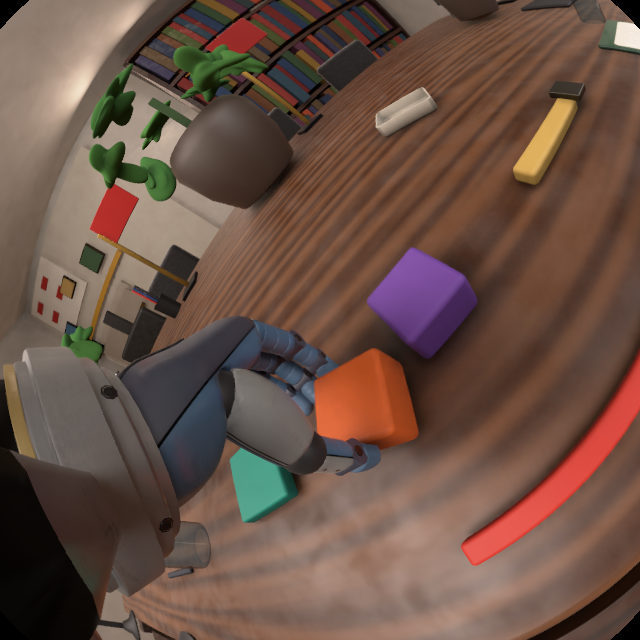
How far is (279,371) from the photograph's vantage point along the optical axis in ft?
0.525

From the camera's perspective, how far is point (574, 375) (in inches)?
3.22

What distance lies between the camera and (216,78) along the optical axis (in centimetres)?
37.0

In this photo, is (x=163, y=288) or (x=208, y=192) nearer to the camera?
(x=208, y=192)

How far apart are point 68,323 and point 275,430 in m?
4.739

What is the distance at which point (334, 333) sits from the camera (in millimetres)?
226

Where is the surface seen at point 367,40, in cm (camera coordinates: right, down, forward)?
(62.2, -365.8, 194.7)

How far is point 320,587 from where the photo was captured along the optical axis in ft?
0.377

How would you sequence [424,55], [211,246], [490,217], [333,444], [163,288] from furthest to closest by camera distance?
[163,288] > [211,246] > [424,55] > [490,217] > [333,444]

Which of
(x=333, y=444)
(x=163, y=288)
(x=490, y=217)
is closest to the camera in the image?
(x=333, y=444)

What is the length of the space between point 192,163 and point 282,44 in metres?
3.143

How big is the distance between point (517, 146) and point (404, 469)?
274 mm

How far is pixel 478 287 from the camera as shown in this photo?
5.66 inches

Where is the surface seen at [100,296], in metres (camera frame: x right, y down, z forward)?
(-3.163, -0.339, 2.812)

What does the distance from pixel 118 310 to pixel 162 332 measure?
287.3 centimetres

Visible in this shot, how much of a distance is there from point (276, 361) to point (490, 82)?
0.450 meters

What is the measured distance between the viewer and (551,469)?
0.072m

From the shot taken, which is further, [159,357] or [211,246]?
[211,246]

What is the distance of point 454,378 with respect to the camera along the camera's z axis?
0.133m

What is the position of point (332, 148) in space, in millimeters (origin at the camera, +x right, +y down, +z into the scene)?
(27, -368, 475)

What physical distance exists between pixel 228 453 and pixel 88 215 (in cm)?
388.6

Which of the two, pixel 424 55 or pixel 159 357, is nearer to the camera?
pixel 159 357

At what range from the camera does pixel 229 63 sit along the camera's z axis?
0.362 meters
